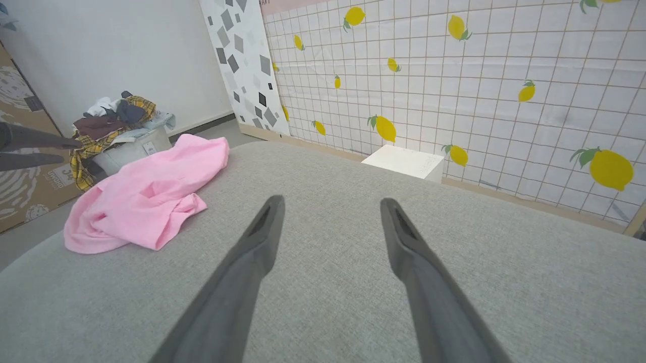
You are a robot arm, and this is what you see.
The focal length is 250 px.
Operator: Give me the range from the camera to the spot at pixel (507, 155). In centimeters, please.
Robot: 66.8 centimeters.
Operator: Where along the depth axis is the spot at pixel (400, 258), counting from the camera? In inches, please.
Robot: 3.3 inches.
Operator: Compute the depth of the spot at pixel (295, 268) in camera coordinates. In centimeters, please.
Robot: 22.6 centimeters.
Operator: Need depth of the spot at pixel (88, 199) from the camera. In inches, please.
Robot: 14.5 inches.
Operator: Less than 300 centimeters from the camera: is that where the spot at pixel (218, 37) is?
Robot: Yep.
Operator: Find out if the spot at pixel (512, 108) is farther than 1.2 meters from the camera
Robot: Nope.
